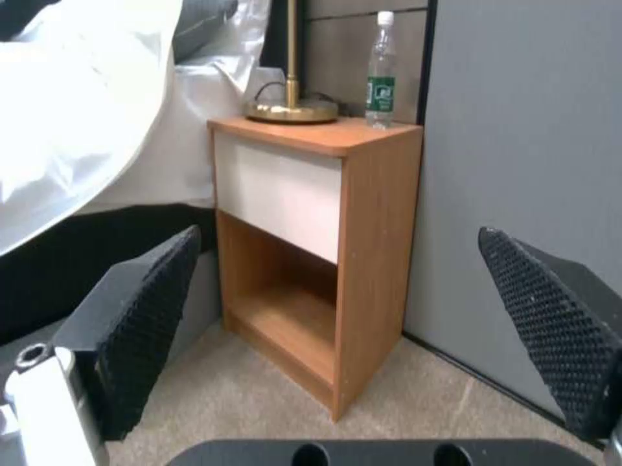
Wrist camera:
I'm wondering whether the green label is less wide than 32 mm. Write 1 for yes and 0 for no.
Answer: 0
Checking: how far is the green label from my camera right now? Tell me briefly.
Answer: About 637 mm.
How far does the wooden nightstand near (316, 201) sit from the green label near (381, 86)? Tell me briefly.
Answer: 246 mm
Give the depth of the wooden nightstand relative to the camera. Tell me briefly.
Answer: Somewhere near 537 mm.
